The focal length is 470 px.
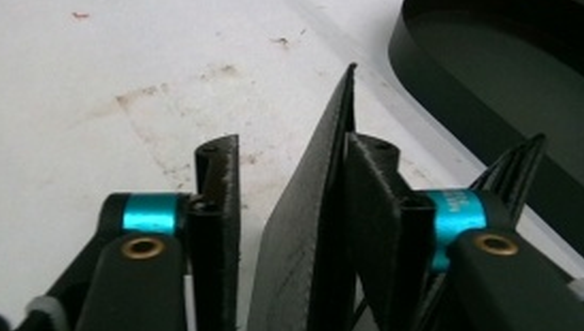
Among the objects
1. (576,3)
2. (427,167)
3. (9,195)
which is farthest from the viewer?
(576,3)

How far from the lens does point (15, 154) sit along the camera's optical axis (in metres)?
0.220

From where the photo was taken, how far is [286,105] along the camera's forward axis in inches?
10.88

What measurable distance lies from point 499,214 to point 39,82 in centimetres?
25.4

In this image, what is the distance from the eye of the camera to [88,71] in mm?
270

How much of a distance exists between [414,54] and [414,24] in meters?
0.071

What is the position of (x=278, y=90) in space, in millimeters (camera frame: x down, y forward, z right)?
(-45, 284, -9)

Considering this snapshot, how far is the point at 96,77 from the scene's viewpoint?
0.267m

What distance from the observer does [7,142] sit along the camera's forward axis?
0.736ft

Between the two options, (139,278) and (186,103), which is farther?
(186,103)

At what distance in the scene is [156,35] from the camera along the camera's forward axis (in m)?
0.304

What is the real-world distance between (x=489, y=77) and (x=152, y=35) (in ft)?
0.739

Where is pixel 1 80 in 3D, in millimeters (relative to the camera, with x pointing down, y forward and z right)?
(-49, 254, -165)

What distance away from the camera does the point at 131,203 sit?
3.48 inches

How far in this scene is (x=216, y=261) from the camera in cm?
8.5

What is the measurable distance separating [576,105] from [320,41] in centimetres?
17.2

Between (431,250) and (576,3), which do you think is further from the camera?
(576,3)

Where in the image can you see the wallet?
(305,297)
